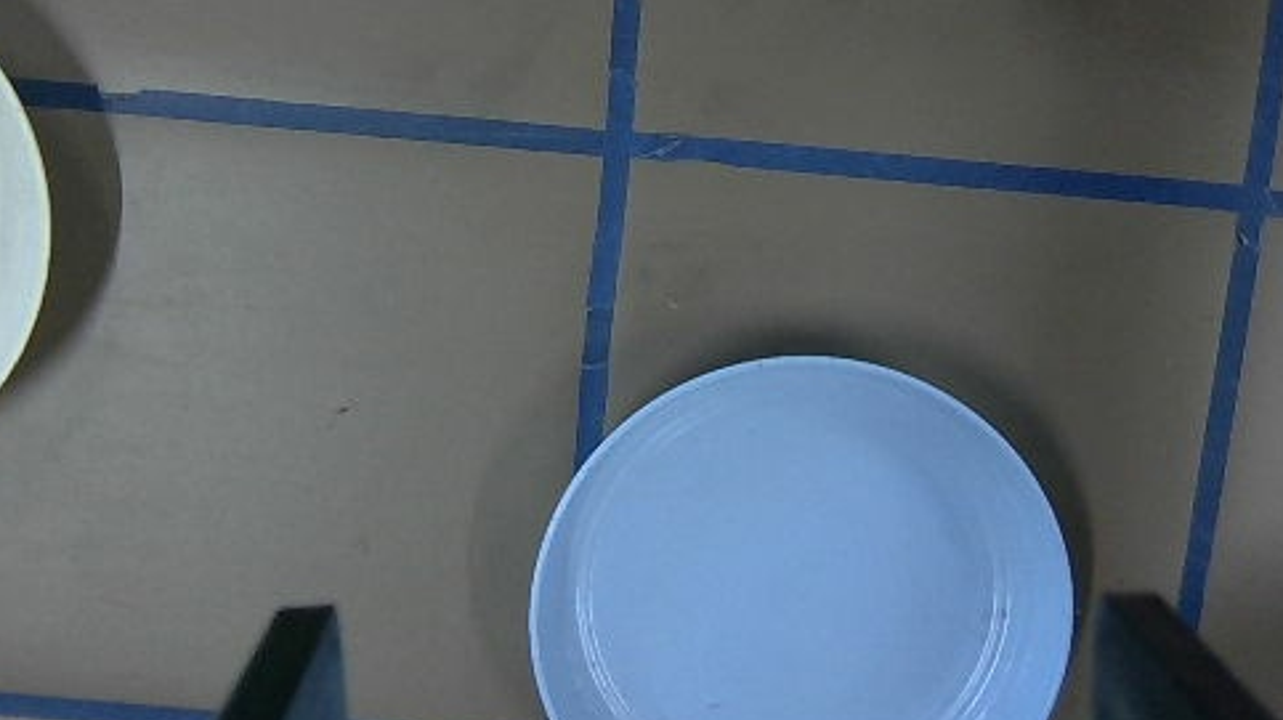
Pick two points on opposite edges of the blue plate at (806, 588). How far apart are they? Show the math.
Real size ≈ 19.8 cm
Edges: (535, 588), (1071, 588)
Apparent size = 1071 − 535 = 536 px
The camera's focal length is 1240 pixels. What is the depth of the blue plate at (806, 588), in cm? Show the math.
Distance from the camera = focal length × real size / apparent size = 1240 × 19.8 / 536 = 45.8 cm
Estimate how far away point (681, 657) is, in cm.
47.7
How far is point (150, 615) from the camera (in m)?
0.479
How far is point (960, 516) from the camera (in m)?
0.469
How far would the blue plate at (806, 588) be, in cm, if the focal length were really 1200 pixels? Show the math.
Distance from the camera = focal length × real size / apparent size = 1200 × 19.8 / 536 = 44.3 cm
